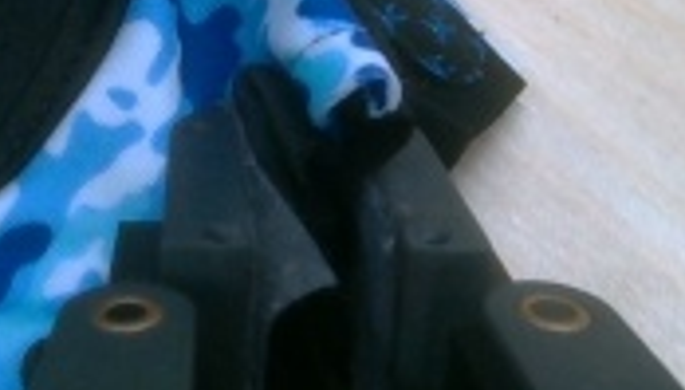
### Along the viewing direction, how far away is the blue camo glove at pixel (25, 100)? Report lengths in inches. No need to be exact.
3 inches

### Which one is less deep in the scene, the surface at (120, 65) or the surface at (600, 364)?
The surface at (600, 364)

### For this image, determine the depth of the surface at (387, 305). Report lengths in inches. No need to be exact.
3 inches

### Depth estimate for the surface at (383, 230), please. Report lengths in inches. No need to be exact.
3 inches

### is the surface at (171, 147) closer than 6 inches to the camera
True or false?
True

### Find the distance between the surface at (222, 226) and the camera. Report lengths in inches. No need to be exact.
3 inches

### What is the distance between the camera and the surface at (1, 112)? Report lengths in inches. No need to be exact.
3 inches

